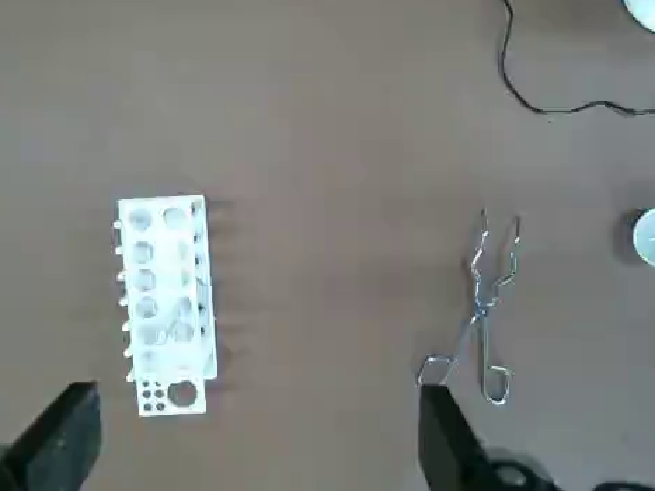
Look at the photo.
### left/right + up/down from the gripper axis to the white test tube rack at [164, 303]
You'd move 0.127 metres left and 0.088 metres down.

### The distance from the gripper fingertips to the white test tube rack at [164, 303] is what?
Close to 0.413 metres.

